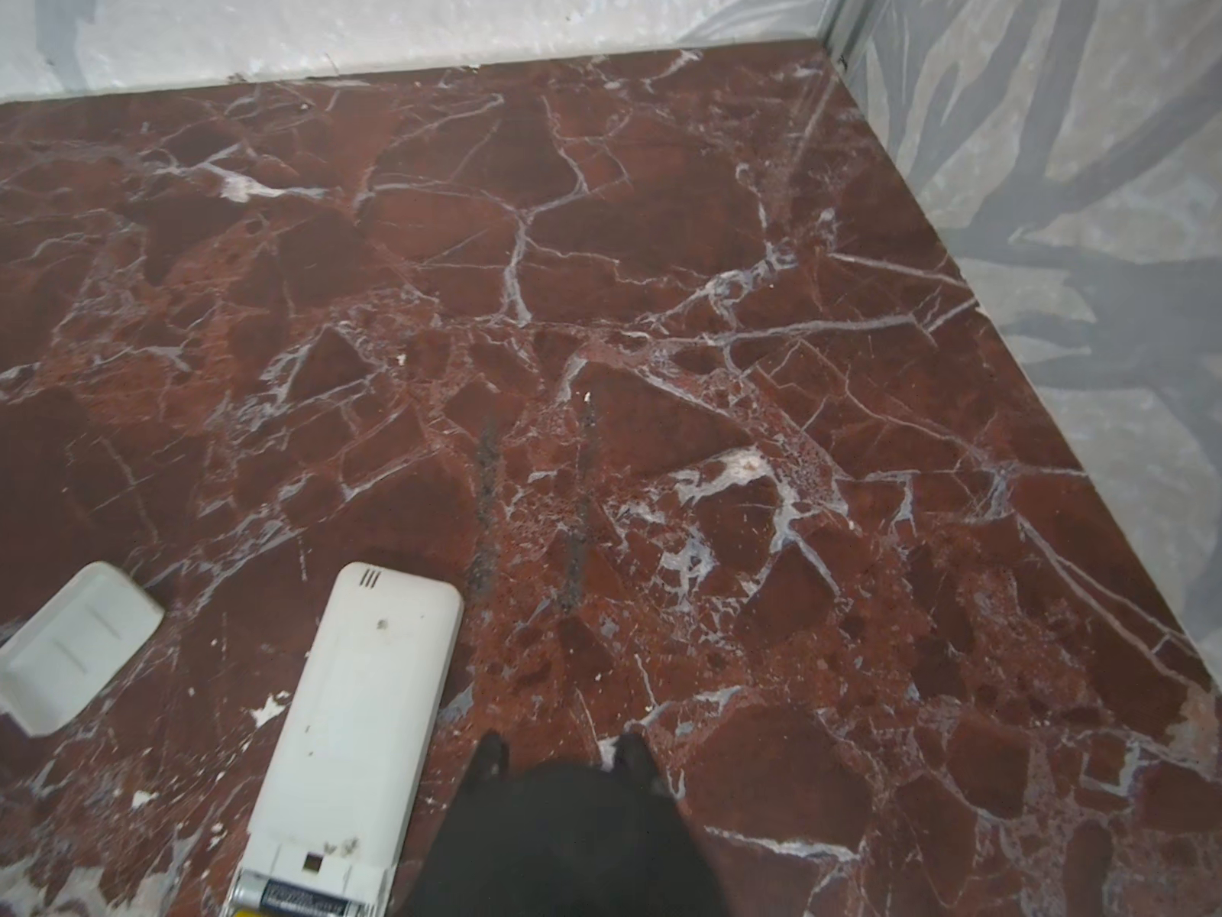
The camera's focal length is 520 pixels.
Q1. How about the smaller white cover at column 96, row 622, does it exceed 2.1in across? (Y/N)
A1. N

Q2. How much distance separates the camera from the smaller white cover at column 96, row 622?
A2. 21.8cm

